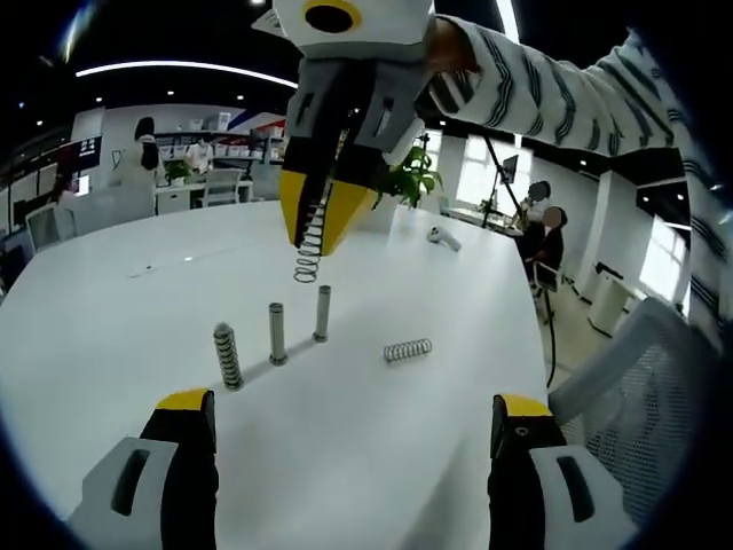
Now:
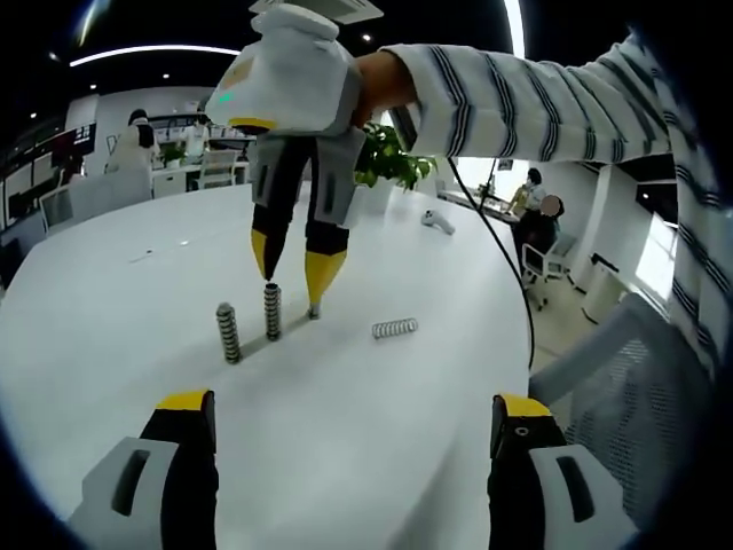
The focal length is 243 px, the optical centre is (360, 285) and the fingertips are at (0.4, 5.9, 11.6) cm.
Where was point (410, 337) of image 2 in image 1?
[424, 358]
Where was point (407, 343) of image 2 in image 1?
[420, 364]
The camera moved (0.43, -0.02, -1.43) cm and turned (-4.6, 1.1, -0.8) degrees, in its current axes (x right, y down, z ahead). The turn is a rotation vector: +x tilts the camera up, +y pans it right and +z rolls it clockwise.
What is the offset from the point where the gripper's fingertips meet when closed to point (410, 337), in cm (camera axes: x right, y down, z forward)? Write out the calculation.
Same point in image 1: (424, 358)
Lens distortion: small
Without the rotation = (424, 358) rotated by (4.6, -1.1, 0.8) degrees = (417, 338)
Disparity in x = 417 - 410 = 7 px, too small to triangulate
Estimated depth ≈ 26.5 cm
Right of the camera ≈ 5.7 cm
Down from the camera ≈ 5.8 cm
From the fingertips = (right, down, depth) - fingertips = (5.7, 5.8, 26.5) - (0.4, 5.9, 11.6) = (5.3, -0.1, 14.9) cm
Is that point where the fingertips would close? no
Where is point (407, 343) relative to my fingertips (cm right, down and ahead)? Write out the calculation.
Same point in image 1: (420, 364)
Lens distortion: small
Without the rotation = (420, 364) rotated by (4.6, -1.1, 0.8) degrees = (413, 343)
Disparity in x = 413 - 407 = 6 px, too small to triangulate
Estimated depth ≈ 25.5 cm
Right of the camera ≈ 5.1 cm
Down from the camera ≈ 6.2 cm
From the fingertips = (right, down, depth) - fingertips = (5.1, 6.2, 25.5) - (0.4, 5.9, 11.6) = (4.7, 0.3, 13.9) cm
Is that point where the fingertips would close? no
